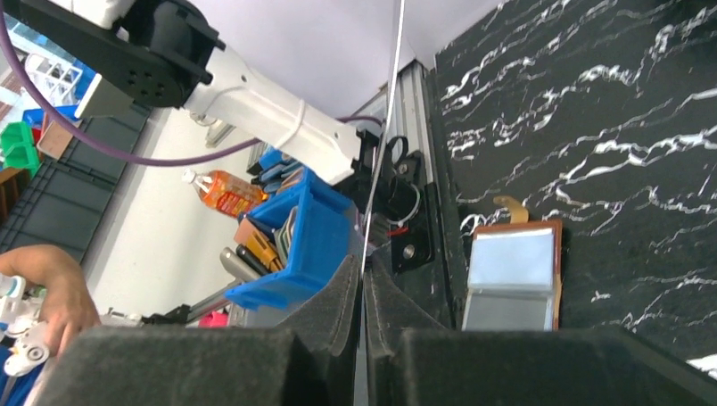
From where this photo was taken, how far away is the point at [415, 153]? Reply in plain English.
The point at [415, 153] has a depth from the camera of 24.6 inches.
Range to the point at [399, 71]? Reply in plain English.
The distance between the lens and the point at [399, 71] is 30.6 inches.
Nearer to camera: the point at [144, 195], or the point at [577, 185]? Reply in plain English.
Of the point at [577, 185] and the point at [144, 195], the one nearer the lens is the point at [577, 185].
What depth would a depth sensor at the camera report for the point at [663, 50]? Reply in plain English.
Looking through the camera, the point at [663, 50] is about 15.7 inches away.
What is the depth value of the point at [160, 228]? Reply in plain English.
The point at [160, 228] has a depth from the camera of 88.4 inches.
